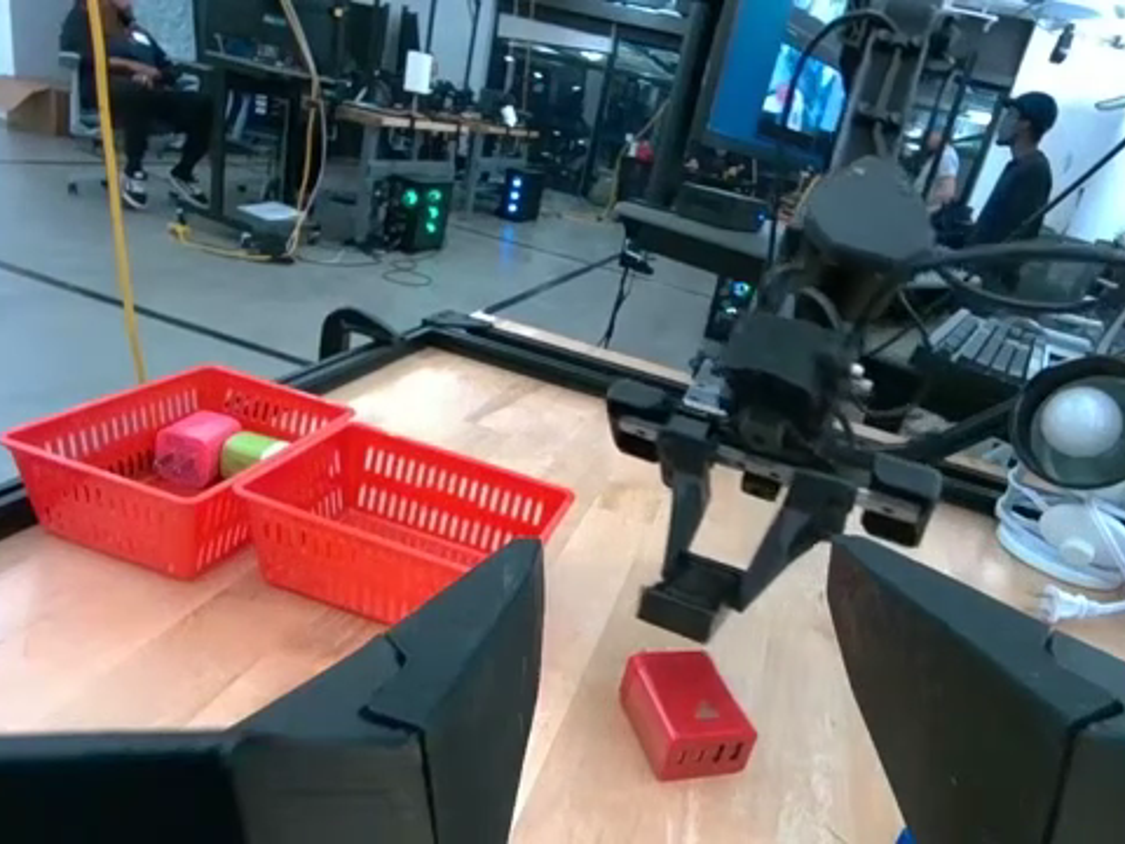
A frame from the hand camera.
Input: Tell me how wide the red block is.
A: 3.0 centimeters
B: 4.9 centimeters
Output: B
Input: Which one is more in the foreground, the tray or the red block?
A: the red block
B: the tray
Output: A
